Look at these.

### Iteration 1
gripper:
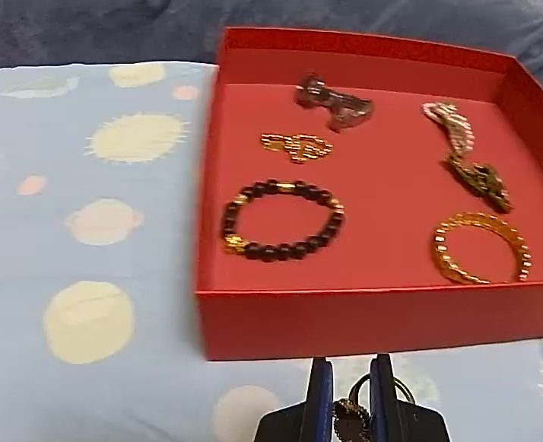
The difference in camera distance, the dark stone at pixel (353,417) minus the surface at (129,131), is -0.197 meters.

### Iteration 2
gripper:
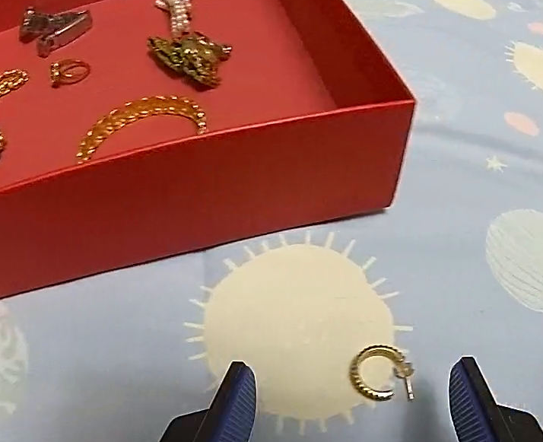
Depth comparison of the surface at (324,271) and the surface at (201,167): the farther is the surface at (324,271).
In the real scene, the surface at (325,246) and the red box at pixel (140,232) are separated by 0.063 meters, point to point.
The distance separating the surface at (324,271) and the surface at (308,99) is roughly 0.092 meters.
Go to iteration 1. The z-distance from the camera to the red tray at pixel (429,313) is 0.180 meters.
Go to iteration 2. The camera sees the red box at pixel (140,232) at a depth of 0.148 meters.
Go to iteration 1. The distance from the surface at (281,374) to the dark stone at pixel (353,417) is 0.083 meters.
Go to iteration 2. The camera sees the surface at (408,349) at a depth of 0.139 meters.
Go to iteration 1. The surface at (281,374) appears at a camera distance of 0.194 meters.
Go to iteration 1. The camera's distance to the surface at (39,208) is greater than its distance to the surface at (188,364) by 0.061 meters.
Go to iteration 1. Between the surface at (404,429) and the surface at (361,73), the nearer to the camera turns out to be the surface at (404,429).
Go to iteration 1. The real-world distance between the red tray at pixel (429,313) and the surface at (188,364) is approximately 0.104 meters.
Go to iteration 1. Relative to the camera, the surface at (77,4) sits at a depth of 0.725 meters.
